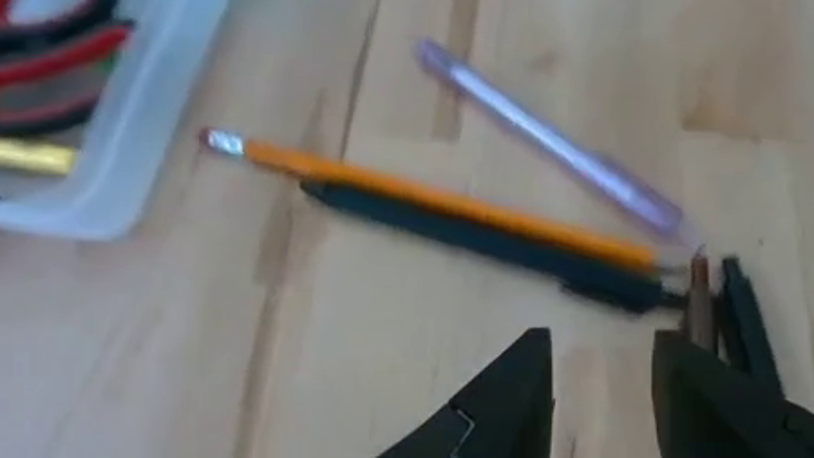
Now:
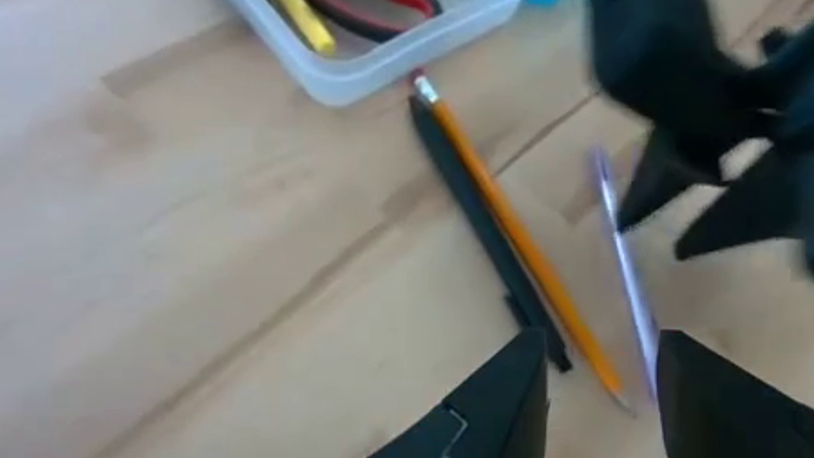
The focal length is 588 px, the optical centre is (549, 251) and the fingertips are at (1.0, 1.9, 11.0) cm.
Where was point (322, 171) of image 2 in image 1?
[170, 303]
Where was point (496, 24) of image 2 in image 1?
[221, 12]
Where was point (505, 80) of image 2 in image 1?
[279, 57]
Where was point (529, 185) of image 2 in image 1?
[383, 132]
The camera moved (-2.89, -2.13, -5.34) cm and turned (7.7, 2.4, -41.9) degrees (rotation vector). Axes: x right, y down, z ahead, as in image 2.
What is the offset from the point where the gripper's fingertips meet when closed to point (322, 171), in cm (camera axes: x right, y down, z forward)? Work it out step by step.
Same point in image 1: (170, 303)
Lens distortion: small
Corrected for the turn = (170, 303) rotated by (-7.7, -2.4, 41.9) degrees = (177, 97)
Parallax in x = 177 - 322 = -145 px
Pixels from centre = 177 - 549 = -372 px
Depth = (focal length × move right - pixels from centre × move ahead) / parallax = (588 × (-2.89) - (-372) × (-5.34)) / (-145) = (-1699.32 - 1986.48) / (-145) = -3685.8 / (-145) = 25.4 cm
Right of the camera = (x - centre x) × depth / focal length = (322 - 549) × 25.4 / 588 = -9.8 cm
Down from the camera = (y - centre y) × depth / focal length = (171 - 251) × 25.4 / 588 = -3.5 cm
Offset = (right, down, depth) - fingertips = (-9.8, -3.5, 25.4) - (1.0, 1.9, 11.0) = (-10.8, -5.4, 14.4) cm
Would the fingertips close on that exact spot? no
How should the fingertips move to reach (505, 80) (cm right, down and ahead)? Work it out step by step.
Same point in image 1: (279, 57)
Lens distortion: small
Corrected for the turn = (279, 57) rotated by (-7.7, -2.4, 41.9) degrees = (431, 1)
Parallax in y = 1 - 80 = -79 px
Pixels from centre = 1 - 251 = -250 px
Depth = (focal length × move down - pixels from centre × move ahead) / parallax = (588 × (-2.13) - (-250) × (-5.34)) / (-79) = (-1252.44 - 1335) / (-79) = -2587.44 / (-79) = 32.8 cm
Right of the camera = (x - centre x) × depth / focal length = (505 - 549) × 32.8 / 588 = -2.5 cm
Down from the camera = (y - centre y) × depth / focal length = (80 - 251) × 32.8 / 588 = -9.5 cm
Offset = (right, down, depth) - fingertips = (-2.5, -9.5, 32.8) - (1.0, 1.9, 11.0) = (-3.5, -11.4, 21.8) cm
Would the fingertips close on that exact spot? no
